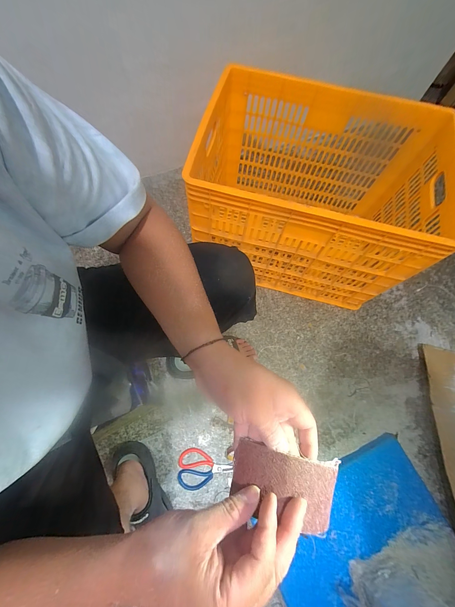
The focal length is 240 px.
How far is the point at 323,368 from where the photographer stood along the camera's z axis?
0.831 meters

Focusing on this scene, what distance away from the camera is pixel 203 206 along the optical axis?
0.621m

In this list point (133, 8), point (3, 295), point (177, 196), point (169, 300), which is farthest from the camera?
point (177, 196)

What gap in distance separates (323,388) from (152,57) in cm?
111.7

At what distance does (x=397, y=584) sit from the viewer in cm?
53.1

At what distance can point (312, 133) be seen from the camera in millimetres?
842

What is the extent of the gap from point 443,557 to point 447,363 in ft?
1.816

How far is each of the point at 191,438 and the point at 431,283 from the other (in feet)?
3.569

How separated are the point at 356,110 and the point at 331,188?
28.8 cm

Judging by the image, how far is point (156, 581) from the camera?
0.148m

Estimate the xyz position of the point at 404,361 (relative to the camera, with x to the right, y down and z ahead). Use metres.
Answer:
(0.631, 0.213, 0.862)

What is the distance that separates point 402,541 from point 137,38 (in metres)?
1.517

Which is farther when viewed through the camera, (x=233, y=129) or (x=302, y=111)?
(x=233, y=129)

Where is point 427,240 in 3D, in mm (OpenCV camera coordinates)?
(437, -133, 547)

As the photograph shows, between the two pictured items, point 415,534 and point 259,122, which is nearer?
point 415,534

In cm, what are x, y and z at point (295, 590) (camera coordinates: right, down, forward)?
(17.7, 75.6, 57.8)

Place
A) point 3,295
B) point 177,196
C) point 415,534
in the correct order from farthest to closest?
point 177,196
point 415,534
point 3,295

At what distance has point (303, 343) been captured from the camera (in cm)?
86.0

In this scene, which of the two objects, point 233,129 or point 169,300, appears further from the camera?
point 233,129

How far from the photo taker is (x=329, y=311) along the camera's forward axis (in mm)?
911

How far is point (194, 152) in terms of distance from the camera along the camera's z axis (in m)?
0.594

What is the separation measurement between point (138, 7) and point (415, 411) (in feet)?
4.386

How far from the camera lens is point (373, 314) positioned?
0.921 m
